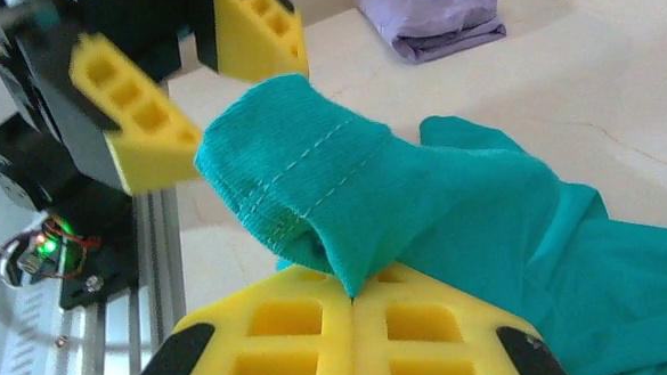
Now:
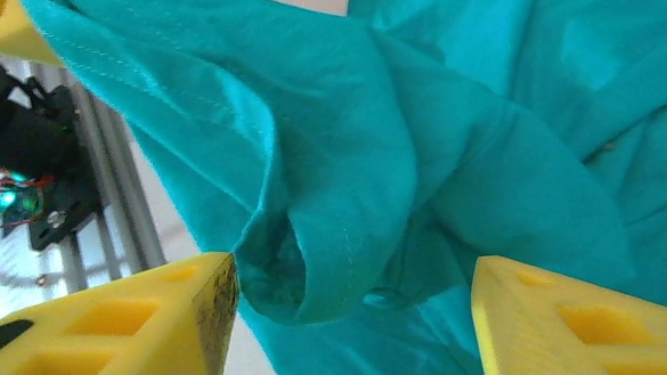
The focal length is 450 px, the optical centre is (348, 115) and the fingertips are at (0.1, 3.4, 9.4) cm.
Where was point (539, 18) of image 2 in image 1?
[576, 245]
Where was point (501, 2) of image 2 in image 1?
[550, 219]
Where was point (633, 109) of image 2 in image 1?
[643, 357]
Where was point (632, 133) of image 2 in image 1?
out of view
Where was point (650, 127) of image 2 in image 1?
out of view
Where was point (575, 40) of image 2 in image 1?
[603, 275]
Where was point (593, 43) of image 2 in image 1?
[618, 284]
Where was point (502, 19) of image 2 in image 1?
[549, 234]
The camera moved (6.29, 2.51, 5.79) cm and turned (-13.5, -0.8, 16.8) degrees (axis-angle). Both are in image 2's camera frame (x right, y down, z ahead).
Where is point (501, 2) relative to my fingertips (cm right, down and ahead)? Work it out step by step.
Match in image 1: (550, 219)
Lens distortion: small
Corrected for the turn = (550, 219) rotated by (13.5, 0.8, -16.8) degrees = (561, 50)
Shift in x = 561 - 501 = 60 px
Pixels from centre = 561 - 348 = 213 px
Depth = (focal length * move right - pixels from centre * move ahead) / shift = (450 * 6.29 - 213 * 5.79) / 60 = (2830.5 - 1233.27) / 60 = 1597.23 / 60 = 26.6 cm
Right of the camera = (x - centre x) * depth / focal length = (501 - 348) * 26.6 / 450 = 9.0 cm
Down from the camera = (y - centre y) * depth / focal length = (2 - 115) * 26.6 / 450 = -6.7 cm
From the fingertips = (right, down, depth) - fingertips = (9.0, -6.7, 26.6) - (0.1, 3.4, 9.4) = (8.9, -10.1, 17.2) cm
If I closed now, would that point be between the fingertips? no
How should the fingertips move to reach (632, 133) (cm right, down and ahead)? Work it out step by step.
Match in image 1: out of view, so can't triangulate
Depth ~ 20.8 cm
Right of the camera ~ 13.3 cm
Down from the camera ~ 0.9 cm
From the fingertips = (right, down, depth) - fingertips = (13.3, 0.9, 20.8) - (0.1, 3.4, 9.4) = (13.2, -2.5, 11.4) cm
If I closed now, would that point be between the fingertips? no
